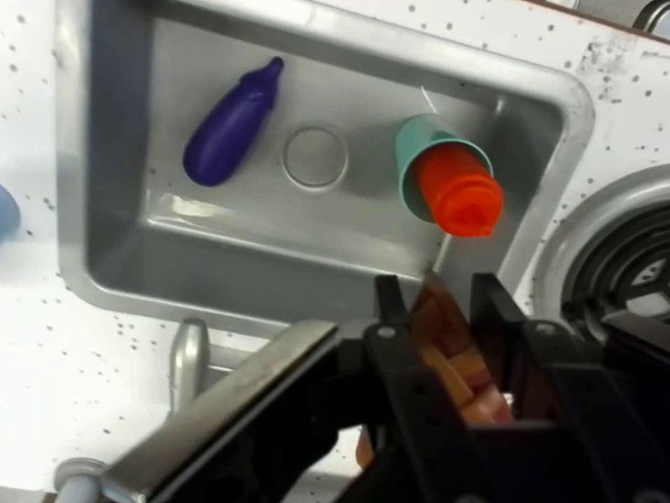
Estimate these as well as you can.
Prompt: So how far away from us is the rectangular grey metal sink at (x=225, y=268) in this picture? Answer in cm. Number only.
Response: 33

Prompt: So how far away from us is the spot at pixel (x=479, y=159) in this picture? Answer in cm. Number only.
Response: 25

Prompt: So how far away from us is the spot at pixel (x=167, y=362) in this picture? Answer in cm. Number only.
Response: 33

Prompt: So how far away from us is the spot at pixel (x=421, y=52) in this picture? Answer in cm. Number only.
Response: 24

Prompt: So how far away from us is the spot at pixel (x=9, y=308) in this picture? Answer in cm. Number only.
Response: 31

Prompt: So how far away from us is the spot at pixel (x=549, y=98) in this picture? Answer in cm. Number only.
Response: 24

